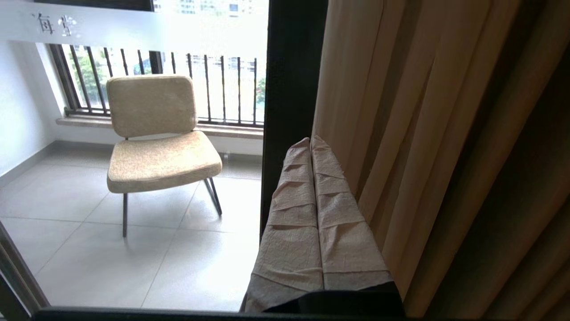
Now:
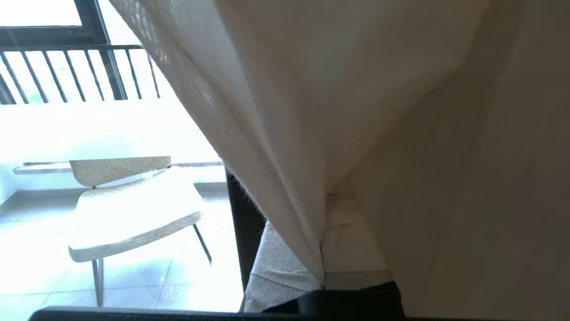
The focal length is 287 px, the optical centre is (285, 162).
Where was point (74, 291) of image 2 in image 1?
[103, 223]
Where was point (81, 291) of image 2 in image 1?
[109, 224]
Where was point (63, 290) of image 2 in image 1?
[93, 221]
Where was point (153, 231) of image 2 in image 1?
[177, 176]
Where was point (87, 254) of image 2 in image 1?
[122, 187]
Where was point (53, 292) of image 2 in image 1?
[86, 222]
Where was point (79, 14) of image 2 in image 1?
out of view
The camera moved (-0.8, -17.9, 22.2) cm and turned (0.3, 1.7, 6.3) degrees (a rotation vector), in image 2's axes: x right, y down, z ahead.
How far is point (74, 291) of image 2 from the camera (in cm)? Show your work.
Same point in image 1: (103, 223)
Lens distortion: small
With the camera's turn undone = (103, 223) rotated by (-0.3, -1.7, -6.3) degrees = (99, 246)
Disparity in y = 246 - 291 = -45 px
Pixels from centre = 246 - 162 = 84 px
Depth = (focal length * move down - pixels from centre * move ahead) / disparity = (287 * (-17.9) - 84 * 22.2) / (-45) = (-5137.3 - 1864.8) / (-45) = -7002.1 / (-45) = 155.6 cm
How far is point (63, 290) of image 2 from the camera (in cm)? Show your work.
Same point in image 1: (93, 221)
Lens distortion: small
With the camera's turn undone = (93, 221) rotated by (-0.3, -1.7, -6.3) degrees = (88, 245)
Disparity in y = 245 - 290 = -45 px
Pixels from centre = 245 - 162 = 83 px
Depth = (focal length * move down - pixels from centre * move ahead) / disparity = (287 * (-17.9) - 83 * 22.2) / (-45) = (-5137.3 - 1842.6) / (-45) = -6979.9 / (-45) = 155.1 cm
